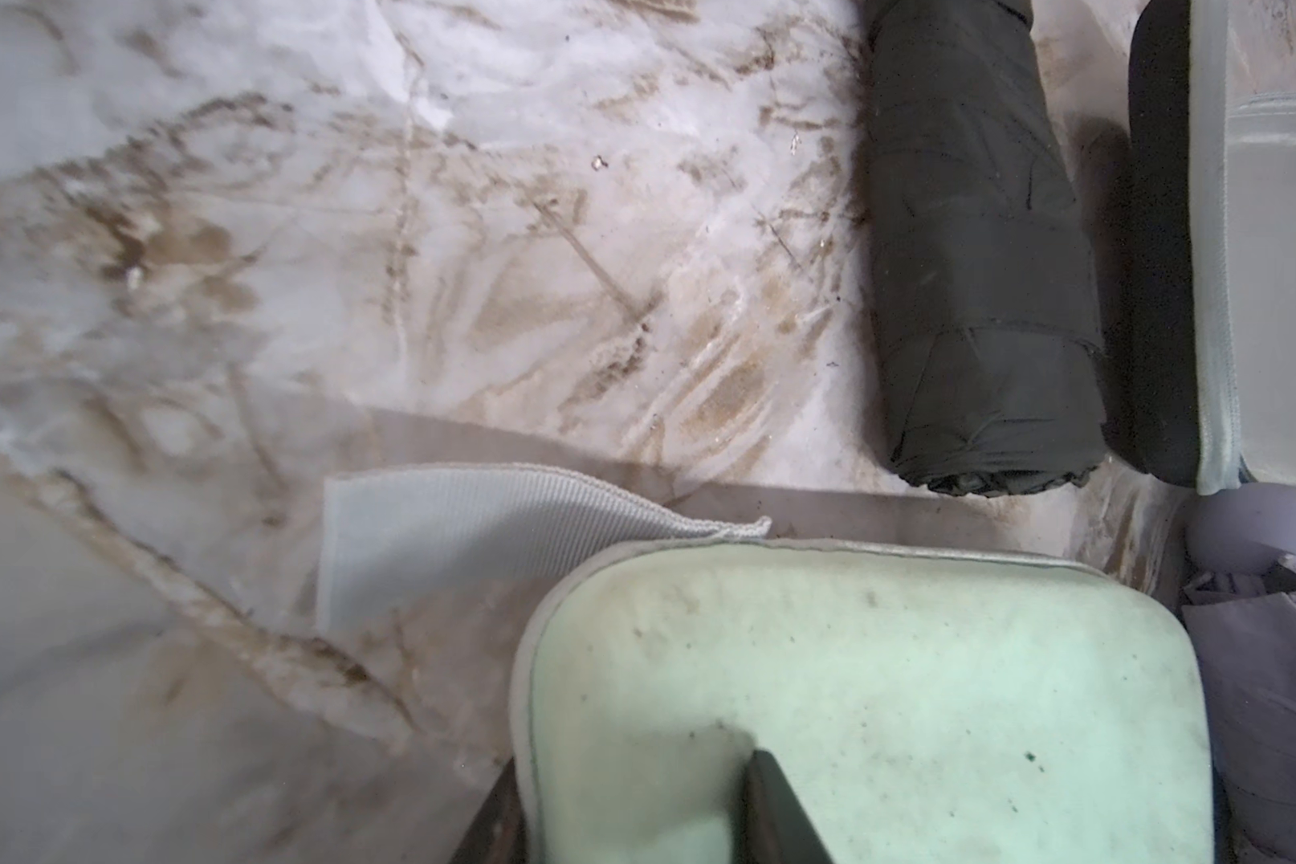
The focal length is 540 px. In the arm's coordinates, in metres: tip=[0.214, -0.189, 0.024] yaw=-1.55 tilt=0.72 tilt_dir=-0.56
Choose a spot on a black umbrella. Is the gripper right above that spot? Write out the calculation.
Black umbrella: pixel (981, 254)
Going straight down, the gripper lands at: (648, 781)
Error right in the image ≈ 0.083 m
Error up in the image ≈ 0.103 m
Image right, in the arm's axes = (cos(yaw), sin(yaw)) = (cos(-1.55), sin(-1.55)) = (0.021, -1.000)
Image up, in the arm's axes = (-sin(yaw), cos(yaw)) = (1.000, 0.021)
Move = error right × image right + error up × image up = 0.083 × (0.021, -1.000) + 0.103 × (1.000, 0.021) = (0.105, -0.081) m
Goal = tip + move = (0.214, -0.189) + (0.105, -0.081) = (0.319, -0.270) m
Distance to move = √(0.105² + (-0.081)²) = 0.133 m
Lined up (within 0.02 m)? 0.133 ≥ 0.02, so no
